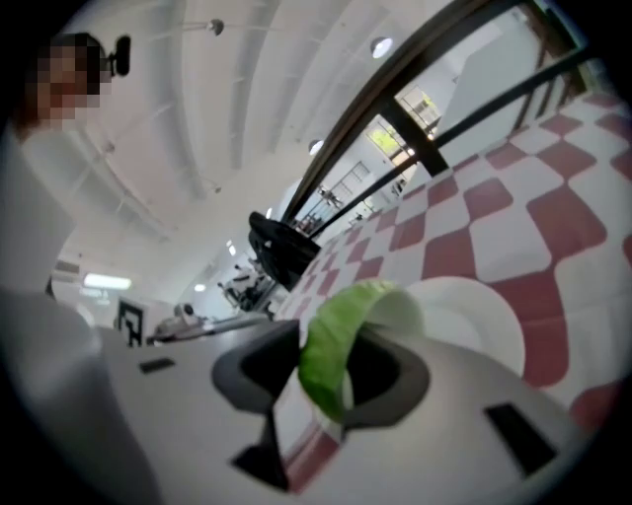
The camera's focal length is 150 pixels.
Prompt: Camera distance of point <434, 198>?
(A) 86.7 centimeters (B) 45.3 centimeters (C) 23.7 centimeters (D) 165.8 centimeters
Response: (C) 23.7 centimeters

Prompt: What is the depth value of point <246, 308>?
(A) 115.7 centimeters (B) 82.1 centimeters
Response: (A) 115.7 centimeters

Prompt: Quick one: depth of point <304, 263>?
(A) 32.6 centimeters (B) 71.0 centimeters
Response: (B) 71.0 centimeters

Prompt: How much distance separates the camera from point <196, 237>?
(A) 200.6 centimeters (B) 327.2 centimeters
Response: (B) 327.2 centimeters

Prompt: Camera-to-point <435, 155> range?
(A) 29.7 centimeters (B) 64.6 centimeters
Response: (A) 29.7 centimeters

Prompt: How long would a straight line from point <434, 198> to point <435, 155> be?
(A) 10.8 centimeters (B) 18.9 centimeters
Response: (B) 18.9 centimeters

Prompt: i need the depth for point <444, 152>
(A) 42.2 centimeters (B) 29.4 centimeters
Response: (B) 29.4 centimeters

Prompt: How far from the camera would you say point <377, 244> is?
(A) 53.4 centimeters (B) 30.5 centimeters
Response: (B) 30.5 centimeters

